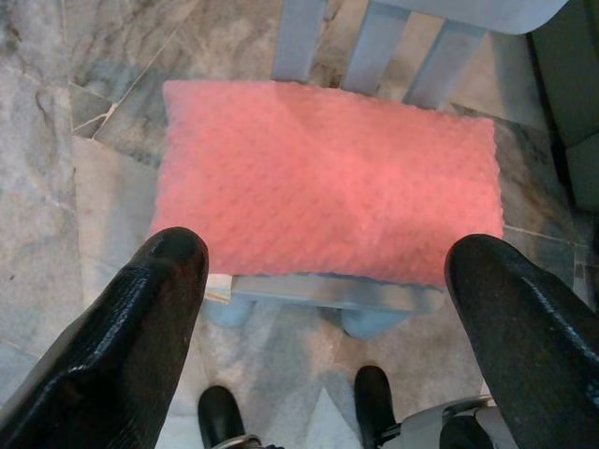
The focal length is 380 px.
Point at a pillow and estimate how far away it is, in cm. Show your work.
Location: (296, 178)
Edges: (159, 173), (498, 191)
Span in the image = sqrt((498 - 159)^2 + (191 - 173)^2) = 339 px
True span ≈ 37.3 cm
Distance = focal length * true span / span in the image = 380 * 37.3 / 339 = 41.8 cm
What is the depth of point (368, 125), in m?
0.417
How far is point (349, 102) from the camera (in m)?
0.427
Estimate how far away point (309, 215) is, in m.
0.383
